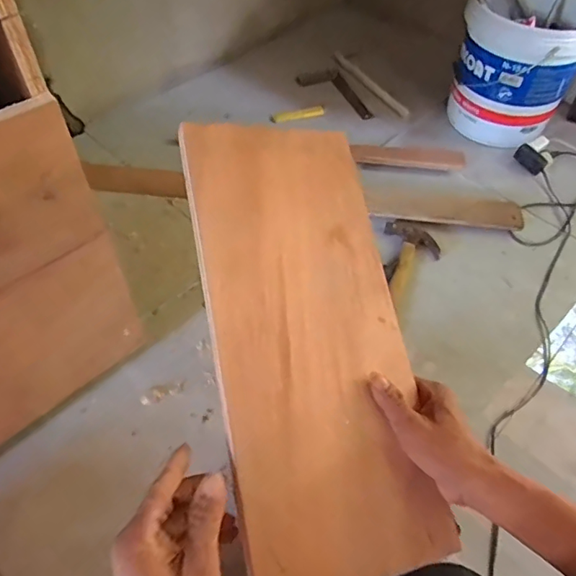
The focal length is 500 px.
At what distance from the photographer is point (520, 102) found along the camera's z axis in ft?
3.833

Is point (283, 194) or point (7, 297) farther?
point (7, 297)

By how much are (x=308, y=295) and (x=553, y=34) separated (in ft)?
3.006

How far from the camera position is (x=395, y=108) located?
1.333 metres

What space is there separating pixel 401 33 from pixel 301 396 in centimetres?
154.0

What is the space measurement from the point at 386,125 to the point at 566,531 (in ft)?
3.688

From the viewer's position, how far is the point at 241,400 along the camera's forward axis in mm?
415

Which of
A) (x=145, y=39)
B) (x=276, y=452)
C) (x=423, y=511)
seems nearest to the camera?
(x=276, y=452)

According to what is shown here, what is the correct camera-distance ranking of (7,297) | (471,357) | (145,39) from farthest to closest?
(145,39) → (471,357) → (7,297)

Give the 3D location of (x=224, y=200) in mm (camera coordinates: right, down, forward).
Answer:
(-61, -85, 478)

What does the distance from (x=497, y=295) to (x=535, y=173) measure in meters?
0.393

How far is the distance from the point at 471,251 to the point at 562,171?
36.4 cm

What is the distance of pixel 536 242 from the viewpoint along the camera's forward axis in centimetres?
106.3

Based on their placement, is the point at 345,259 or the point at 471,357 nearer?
the point at 345,259

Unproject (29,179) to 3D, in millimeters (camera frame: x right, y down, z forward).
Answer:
(-269, -114, 515)

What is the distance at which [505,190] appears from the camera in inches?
47.92

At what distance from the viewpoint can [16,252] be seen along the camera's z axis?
57.6 cm

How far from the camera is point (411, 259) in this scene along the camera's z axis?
103.6 cm

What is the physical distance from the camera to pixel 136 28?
124.6cm

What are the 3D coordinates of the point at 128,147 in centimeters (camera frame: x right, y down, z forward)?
(-39.2, -34.7, 121.3)

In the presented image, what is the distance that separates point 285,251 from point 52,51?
3.042ft

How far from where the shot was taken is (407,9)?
163.8 cm

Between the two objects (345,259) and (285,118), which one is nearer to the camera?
(345,259)
